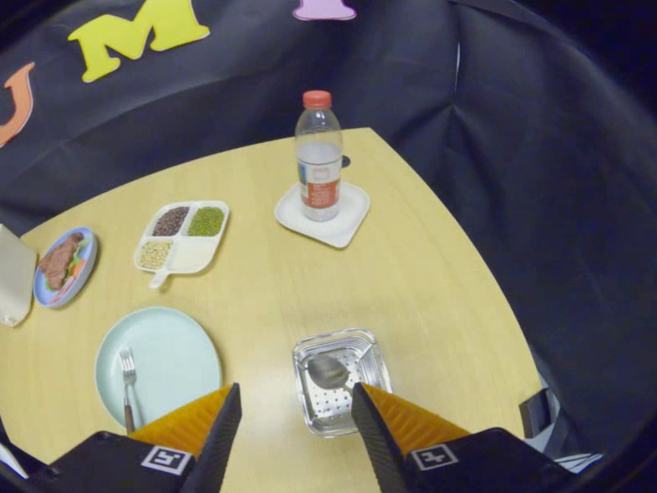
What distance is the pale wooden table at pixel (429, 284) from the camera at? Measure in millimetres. 380 millimetres
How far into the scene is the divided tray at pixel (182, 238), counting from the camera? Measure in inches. 15.9 inches
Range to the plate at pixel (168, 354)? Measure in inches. 11.2 inches
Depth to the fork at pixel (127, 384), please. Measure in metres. 0.245 metres
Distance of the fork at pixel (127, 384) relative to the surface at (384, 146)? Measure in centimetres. 77.0 centimetres
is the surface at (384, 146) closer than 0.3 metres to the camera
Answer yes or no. no
